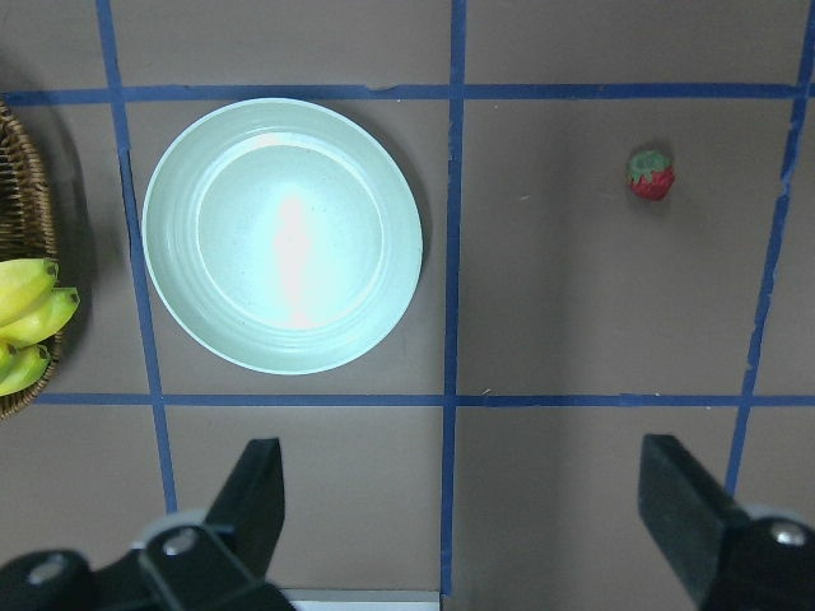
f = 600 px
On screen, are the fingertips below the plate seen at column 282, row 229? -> Yes.
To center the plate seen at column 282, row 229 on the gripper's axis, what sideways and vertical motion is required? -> It's 0.118 m to the left and 0.034 m up.
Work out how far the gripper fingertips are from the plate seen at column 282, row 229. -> Distance is 0.314 m.
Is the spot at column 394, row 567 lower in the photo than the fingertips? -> Yes.
